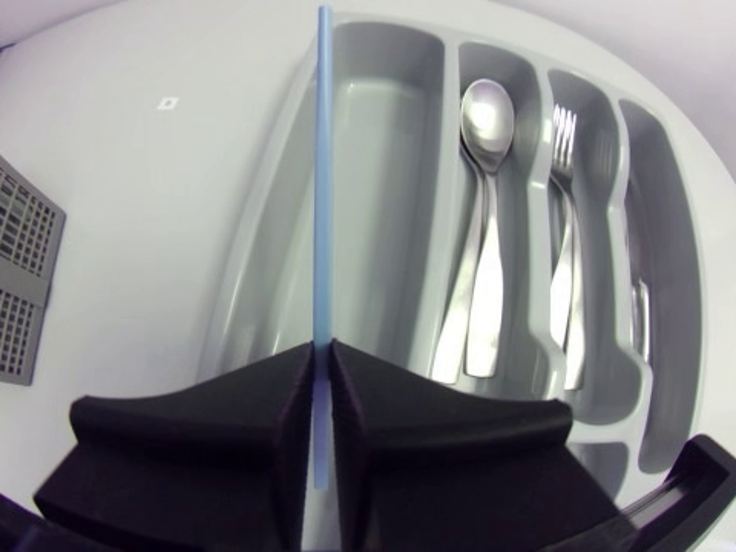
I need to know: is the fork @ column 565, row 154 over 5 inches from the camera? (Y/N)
Y
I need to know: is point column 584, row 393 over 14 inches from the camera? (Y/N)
N
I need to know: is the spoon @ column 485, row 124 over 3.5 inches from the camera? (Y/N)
Y
